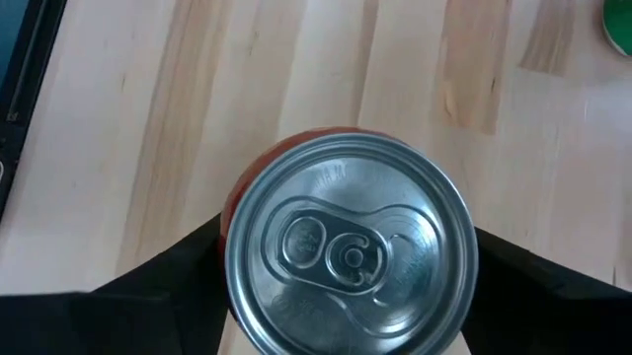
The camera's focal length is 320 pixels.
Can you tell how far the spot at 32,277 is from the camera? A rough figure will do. 18 cm.
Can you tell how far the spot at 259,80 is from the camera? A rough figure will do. 20 cm.
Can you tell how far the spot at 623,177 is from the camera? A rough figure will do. 20 cm.
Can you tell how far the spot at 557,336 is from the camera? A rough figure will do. 6 cm.
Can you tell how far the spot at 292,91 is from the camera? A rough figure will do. 20 cm.
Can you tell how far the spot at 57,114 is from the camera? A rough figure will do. 18 cm.
